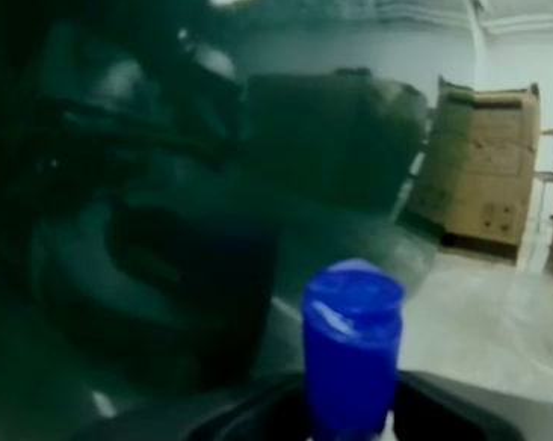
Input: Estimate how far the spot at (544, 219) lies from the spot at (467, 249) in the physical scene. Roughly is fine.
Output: 135 cm
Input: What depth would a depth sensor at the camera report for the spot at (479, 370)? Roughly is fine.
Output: 16 cm
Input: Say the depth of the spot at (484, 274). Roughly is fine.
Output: 39 cm
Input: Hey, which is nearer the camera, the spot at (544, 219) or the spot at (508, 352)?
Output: the spot at (508, 352)
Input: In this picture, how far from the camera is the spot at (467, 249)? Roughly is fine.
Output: 53 cm
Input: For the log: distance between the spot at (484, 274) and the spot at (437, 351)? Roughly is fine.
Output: 36 cm
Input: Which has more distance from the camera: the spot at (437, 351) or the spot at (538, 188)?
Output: the spot at (538, 188)
